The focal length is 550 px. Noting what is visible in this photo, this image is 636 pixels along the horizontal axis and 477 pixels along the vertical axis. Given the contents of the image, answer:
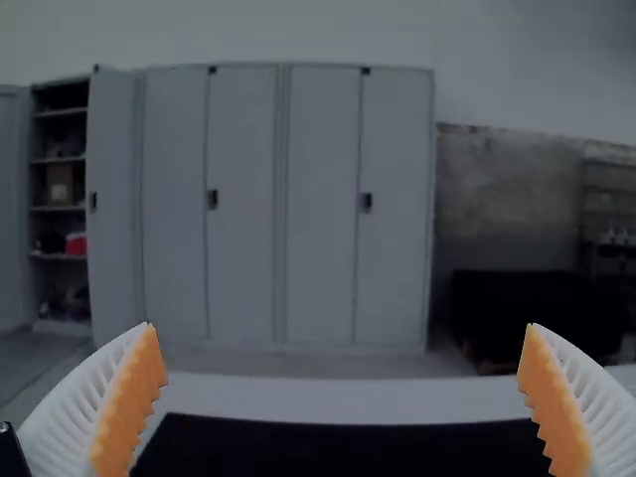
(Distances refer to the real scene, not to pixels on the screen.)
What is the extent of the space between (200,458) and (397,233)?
2.903 metres

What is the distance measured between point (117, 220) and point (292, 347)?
1464 mm

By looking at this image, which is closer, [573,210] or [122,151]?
[122,151]

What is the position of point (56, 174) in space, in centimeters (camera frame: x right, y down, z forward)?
(-222.8, -56.6, 360.9)

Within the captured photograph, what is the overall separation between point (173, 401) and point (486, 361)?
2.554 meters

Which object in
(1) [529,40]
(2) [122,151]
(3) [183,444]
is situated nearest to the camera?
(3) [183,444]

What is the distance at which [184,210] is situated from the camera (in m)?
3.510

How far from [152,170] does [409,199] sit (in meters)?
1.734

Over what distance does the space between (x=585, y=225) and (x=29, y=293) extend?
4.491m

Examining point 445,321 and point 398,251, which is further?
point 445,321

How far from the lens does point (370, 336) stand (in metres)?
3.646

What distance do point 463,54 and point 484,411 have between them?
3.390 meters

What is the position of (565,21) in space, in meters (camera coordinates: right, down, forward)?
(1.792, -1.856, 3.776)

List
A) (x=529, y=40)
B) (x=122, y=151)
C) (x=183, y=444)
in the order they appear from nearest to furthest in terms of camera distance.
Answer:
1. (x=183, y=444)
2. (x=122, y=151)
3. (x=529, y=40)

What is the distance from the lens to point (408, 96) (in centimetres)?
343.0

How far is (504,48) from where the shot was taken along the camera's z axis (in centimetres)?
380.8

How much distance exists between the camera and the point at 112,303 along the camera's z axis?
3328mm

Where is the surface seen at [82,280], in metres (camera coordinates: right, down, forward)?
(-2.139, 0.263, 3.963)

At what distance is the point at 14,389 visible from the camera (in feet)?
8.216

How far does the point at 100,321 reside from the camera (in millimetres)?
3216

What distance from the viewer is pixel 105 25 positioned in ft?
11.824

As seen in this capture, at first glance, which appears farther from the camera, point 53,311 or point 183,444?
point 53,311

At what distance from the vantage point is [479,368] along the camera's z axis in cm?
327.1
